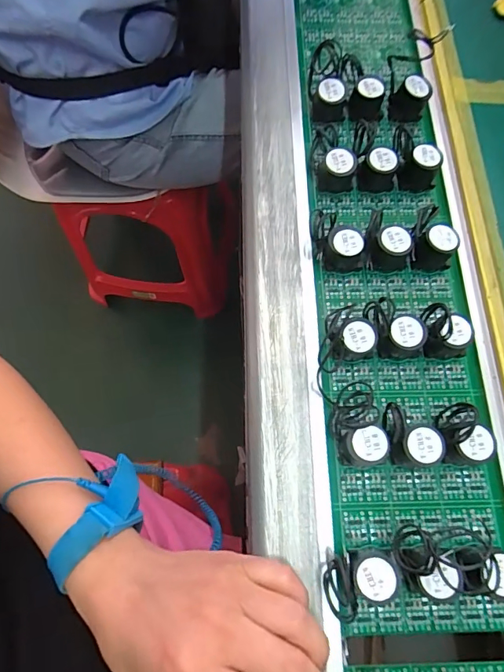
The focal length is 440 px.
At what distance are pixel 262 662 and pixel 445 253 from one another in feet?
0.864

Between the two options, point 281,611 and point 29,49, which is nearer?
point 281,611

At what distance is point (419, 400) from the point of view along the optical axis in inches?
11.50

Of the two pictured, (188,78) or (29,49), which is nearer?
(29,49)

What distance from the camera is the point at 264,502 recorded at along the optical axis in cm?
26.0

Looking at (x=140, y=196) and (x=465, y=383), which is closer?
(x=465, y=383)

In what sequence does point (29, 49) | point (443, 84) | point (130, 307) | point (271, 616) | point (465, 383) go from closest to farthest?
1. point (271, 616)
2. point (465, 383)
3. point (443, 84)
4. point (29, 49)
5. point (130, 307)

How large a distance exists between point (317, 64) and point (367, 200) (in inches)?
4.39

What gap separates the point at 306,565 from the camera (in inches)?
9.83

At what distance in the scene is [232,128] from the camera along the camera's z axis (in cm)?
57.5

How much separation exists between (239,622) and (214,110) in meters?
0.573

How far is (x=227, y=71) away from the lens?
58.9 cm

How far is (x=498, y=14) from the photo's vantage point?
0.382 metres

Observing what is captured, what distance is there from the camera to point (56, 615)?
31.7cm

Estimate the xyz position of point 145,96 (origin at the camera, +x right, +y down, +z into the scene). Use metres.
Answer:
(-0.135, -0.305, 0.552)

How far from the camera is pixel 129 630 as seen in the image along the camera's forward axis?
0.730ft

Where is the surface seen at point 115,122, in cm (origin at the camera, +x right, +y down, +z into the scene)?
(-17.8, -27.8, 56.4)

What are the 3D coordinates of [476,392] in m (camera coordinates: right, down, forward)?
(0.150, 0.038, 0.295)

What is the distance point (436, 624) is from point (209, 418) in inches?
31.71

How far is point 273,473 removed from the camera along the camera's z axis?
0.264 metres

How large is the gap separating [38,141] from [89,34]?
162 mm

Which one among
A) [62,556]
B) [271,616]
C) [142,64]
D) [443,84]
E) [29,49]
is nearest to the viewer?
[271,616]

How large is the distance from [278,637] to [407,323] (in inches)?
7.39
